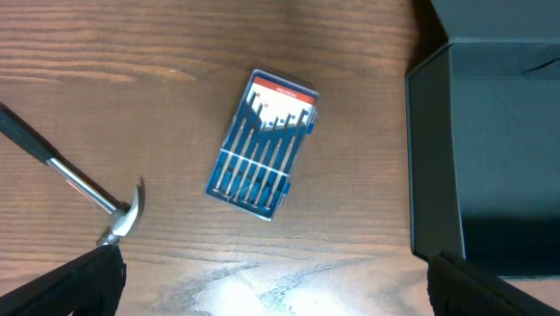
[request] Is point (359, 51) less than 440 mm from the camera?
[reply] yes
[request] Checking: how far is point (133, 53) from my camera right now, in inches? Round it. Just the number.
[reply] 12
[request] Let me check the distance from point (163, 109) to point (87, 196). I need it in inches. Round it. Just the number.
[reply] 4
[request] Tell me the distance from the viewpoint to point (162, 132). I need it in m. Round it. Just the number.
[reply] 0.31
